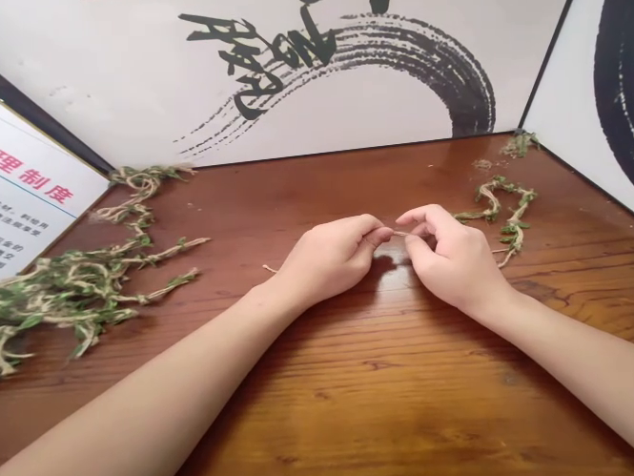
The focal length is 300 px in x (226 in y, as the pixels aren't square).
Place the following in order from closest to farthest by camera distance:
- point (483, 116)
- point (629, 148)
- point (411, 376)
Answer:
1. point (411, 376)
2. point (629, 148)
3. point (483, 116)

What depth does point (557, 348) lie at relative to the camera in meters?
0.187

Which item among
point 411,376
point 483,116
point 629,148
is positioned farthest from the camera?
point 483,116

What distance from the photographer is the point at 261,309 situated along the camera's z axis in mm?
263

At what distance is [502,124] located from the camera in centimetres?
46.0

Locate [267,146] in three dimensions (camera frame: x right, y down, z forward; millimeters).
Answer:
(-78, -205, 520)

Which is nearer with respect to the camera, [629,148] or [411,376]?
[411,376]

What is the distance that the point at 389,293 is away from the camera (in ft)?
0.981

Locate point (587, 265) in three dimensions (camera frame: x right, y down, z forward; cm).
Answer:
(27.8, 3.9, 26.5)

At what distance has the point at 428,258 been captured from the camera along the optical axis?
0.779 ft

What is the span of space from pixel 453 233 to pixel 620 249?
212 millimetres

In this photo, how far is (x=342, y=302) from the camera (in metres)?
0.307

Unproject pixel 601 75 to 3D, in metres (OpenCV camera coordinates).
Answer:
(0.328, -0.252, 0.279)

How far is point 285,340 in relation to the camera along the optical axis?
295 mm

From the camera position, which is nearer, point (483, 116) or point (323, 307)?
point (323, 307)

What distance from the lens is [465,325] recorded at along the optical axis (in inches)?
10.08

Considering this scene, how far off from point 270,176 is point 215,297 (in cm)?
26.7

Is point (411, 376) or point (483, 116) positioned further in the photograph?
point (483, 116)

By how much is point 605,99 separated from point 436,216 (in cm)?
29.8

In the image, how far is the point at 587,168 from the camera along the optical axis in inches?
13.45

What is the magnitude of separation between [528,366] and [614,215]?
10.50 inches

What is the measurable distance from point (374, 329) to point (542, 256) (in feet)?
0.670

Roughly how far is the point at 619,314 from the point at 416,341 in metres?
0.189
